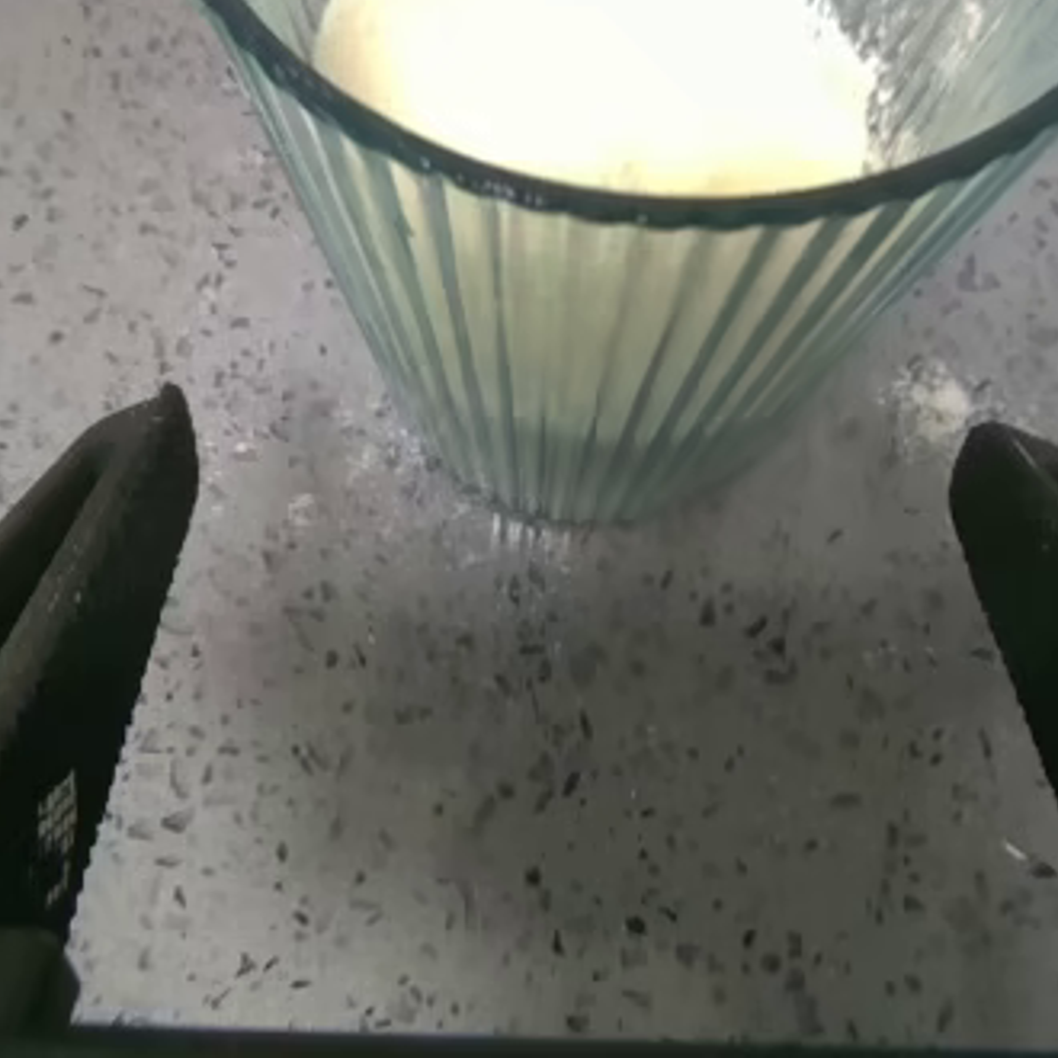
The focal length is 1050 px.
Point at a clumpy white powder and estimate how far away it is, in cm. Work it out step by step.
Pixel: (504, 52)
Edge pixels: (326, 12), (870, 86)
Span in pixels = sqrt((870 - 326)^2 + (86 - 12)^2) = 549 px
Actual span ≈ 6.7 cm
Depth = focal length * actual span / span in pixels = 1050 * 6.7 / 549 = 12.8 cm
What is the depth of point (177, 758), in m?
0.166
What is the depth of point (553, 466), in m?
0.138
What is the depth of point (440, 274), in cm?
8.9
